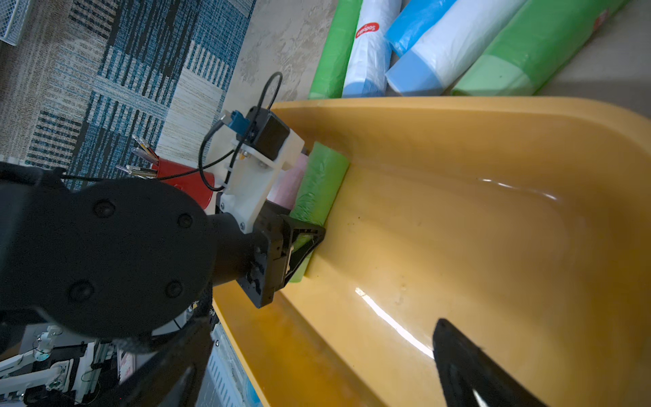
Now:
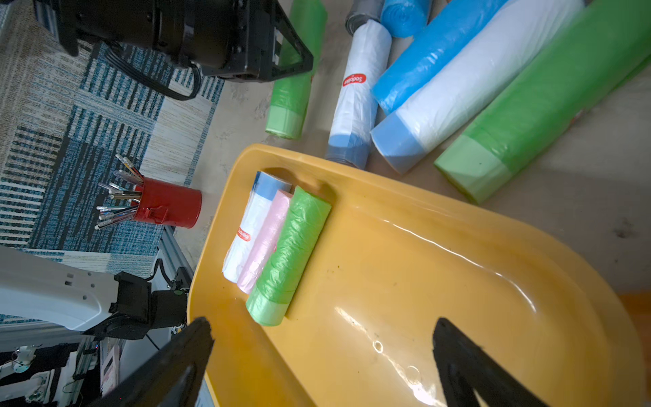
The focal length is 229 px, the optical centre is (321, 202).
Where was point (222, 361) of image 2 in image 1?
[242, 315]
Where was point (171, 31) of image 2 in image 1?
moved
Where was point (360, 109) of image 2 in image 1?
[374, 56]
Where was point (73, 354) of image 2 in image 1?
[91, 344]
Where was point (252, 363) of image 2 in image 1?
[271, 318]
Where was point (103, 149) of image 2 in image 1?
[119, 135]
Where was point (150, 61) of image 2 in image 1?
[163, 49]
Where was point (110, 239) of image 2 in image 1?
hidden
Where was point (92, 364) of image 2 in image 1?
[108, 354]
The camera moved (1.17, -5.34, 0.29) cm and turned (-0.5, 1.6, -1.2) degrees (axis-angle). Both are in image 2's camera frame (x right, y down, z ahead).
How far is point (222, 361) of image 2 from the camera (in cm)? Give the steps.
In image 1: (242, 315)
Lens distortion: small, but non-square pixels can throw off triangulation
Estimated depth: about 27.2 cm
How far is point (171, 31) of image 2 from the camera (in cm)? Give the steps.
In image 1: it moved, so can't triangulate
Estimated depth: about 17.1 cm
